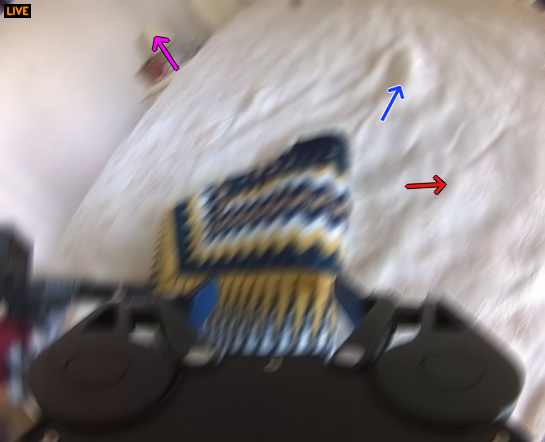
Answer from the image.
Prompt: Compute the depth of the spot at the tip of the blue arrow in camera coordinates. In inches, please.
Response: Maybe 11.3 in.

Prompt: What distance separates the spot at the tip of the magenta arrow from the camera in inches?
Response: Approximately 44.7 in.

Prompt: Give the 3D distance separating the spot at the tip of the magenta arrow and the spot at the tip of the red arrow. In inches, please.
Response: About 68.4 in.

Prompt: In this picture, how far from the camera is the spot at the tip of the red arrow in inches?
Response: Approximately 8.0 in.

